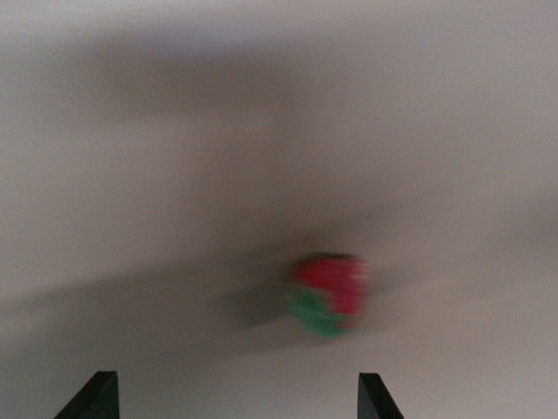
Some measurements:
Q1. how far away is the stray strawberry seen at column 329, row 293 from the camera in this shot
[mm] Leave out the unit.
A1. 173

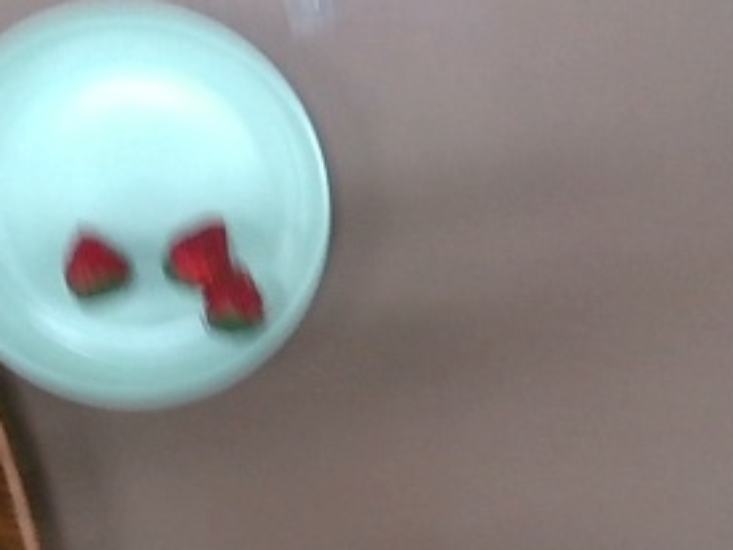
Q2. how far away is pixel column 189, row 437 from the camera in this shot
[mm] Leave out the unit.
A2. 560

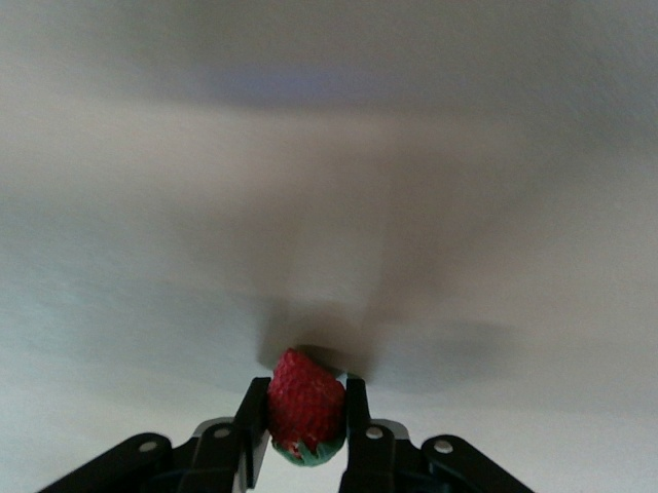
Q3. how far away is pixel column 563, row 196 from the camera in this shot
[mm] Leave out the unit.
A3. 95

